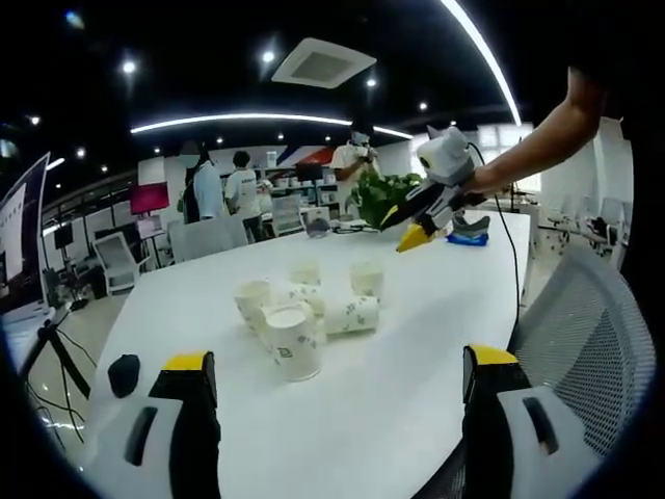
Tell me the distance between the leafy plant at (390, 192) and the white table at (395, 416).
787 millimeters
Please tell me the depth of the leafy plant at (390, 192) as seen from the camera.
840 millimeters
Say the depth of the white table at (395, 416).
183 millimeters
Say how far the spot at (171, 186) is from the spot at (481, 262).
5540 millimeters
